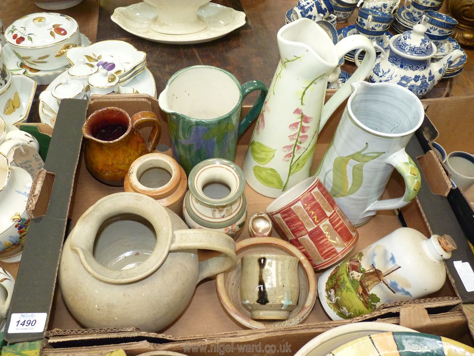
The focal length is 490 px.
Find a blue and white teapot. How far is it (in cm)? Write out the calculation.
Location: (411, 62)
Edges: (356, 63), (463, 54)
Apparent size = √((463 - 356)² + (63 - 54)²) = 107 px
Real size ≈ 19.5 cm
Depth = focal length · real size / apparent size = 490 · 19.5 / 107 = 89.3 cm
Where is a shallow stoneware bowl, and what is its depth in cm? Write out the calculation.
Location: (233, 282)
Edges: (215, 284), (315, 280)
Apparent size = √((315 - 215)² + (284 - 280)²) = 100 px
Real size ≈ 14.9 cm
Depth = focal length · real size / apparent size = 490 · 14.9 / 100 = 73.0 cm
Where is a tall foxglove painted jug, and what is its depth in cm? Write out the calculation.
Location: (298, 104)
Edges: (261, 193), (328, 35)
Apparent size = √((328 - 261)² + (193 - 35)²) = 172 px
Real size ≈ 25.5 cm
Depth = focal length · real size / apparent size = 490 · 25.5 / 172 = 72.6 cm
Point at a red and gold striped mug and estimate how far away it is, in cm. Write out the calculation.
Location: (314, 223)
Edges: (285, 192), (343, 256)
Apparent size = √((343 - 285)² + (256 - 192)²) = 86 px
Real size ≈ 12.7 cm
Depth = focal length · real size / apparent size = 490 · 12.7 / 86 = 72.4 cm
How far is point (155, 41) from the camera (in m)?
1.122
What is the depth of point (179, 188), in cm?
75.0
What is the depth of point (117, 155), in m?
0.759
